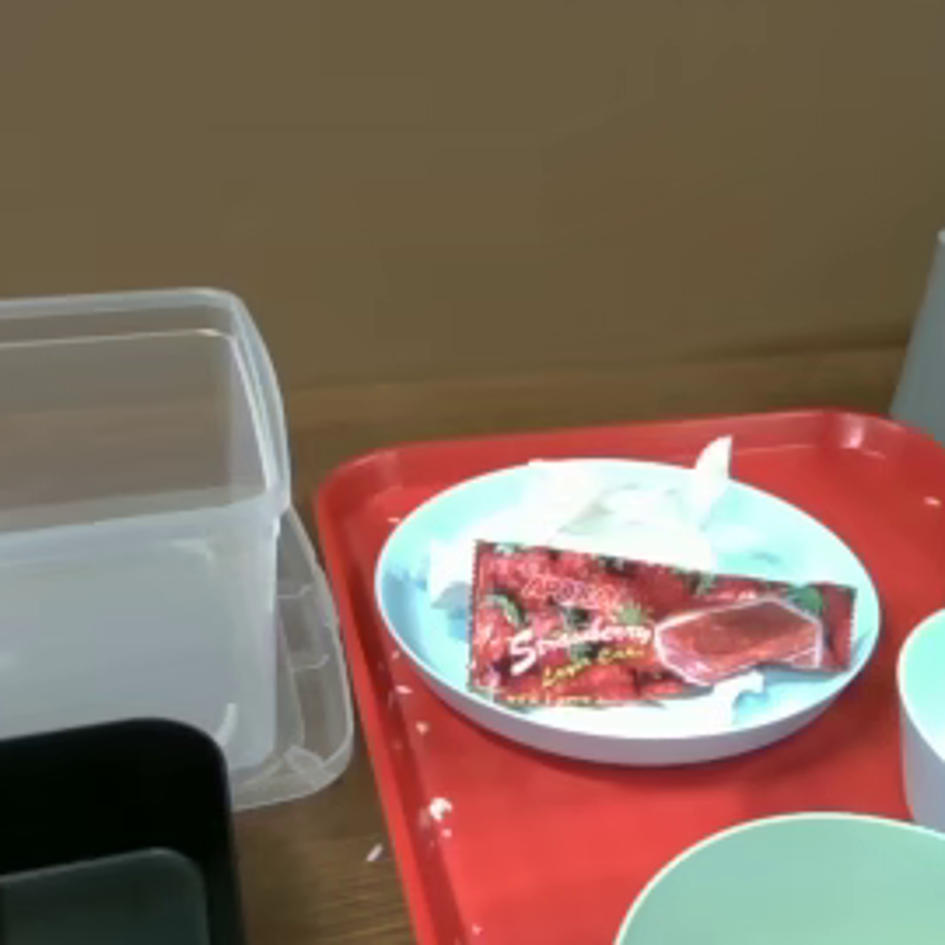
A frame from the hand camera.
true width of the red wrapper (cm): 4.6
the red wrapper longest visible dimension (cm): 13.0
the red wrapper depth estimate (cm): 38.2
measured depth of the red tray at (537,834) (cm): 33.5
nearest pick (the black tray at (89,810), the plate): black tray
